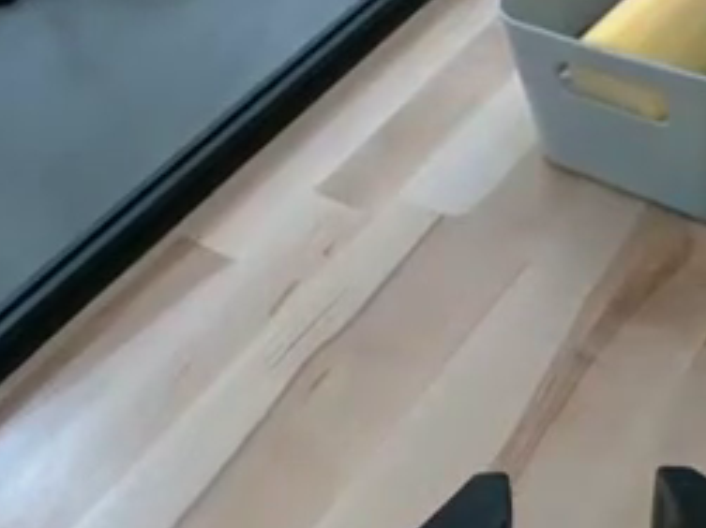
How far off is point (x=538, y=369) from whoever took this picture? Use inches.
14.1
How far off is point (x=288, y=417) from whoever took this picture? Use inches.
15.0
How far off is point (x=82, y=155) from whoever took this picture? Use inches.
89.5
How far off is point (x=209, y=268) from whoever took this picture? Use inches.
18.2
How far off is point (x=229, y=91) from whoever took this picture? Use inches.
90.8
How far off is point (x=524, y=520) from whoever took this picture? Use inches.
12.3
